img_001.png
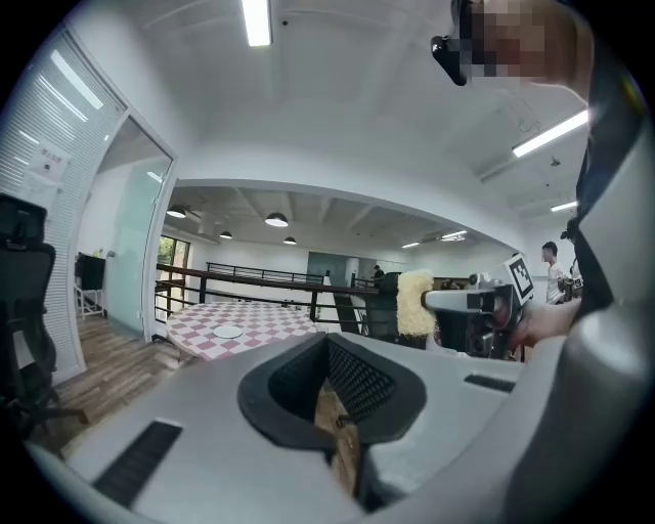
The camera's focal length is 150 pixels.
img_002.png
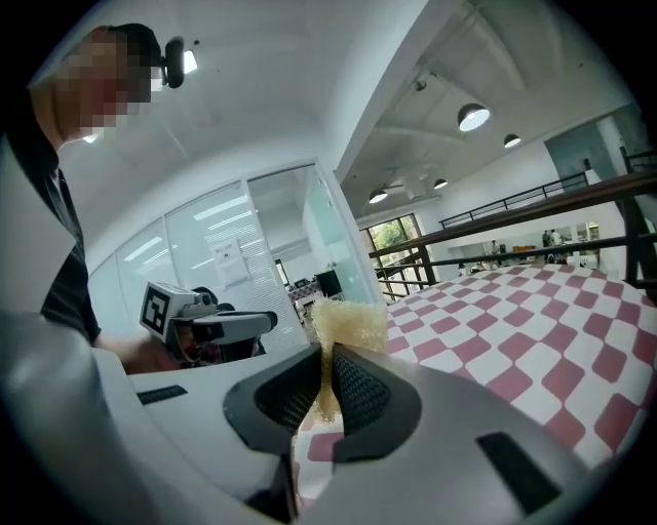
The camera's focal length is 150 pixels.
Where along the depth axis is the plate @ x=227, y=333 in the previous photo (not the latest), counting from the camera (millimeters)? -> 762
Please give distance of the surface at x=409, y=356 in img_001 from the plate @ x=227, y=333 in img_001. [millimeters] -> 1008
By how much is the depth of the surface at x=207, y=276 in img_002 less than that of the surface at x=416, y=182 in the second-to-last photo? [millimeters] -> 298
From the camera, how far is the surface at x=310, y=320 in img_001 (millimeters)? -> 1201
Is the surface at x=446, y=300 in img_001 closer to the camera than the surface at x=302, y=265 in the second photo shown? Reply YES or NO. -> YES
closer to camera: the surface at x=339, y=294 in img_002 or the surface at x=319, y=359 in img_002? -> surface at x=319, y=359 in img_002
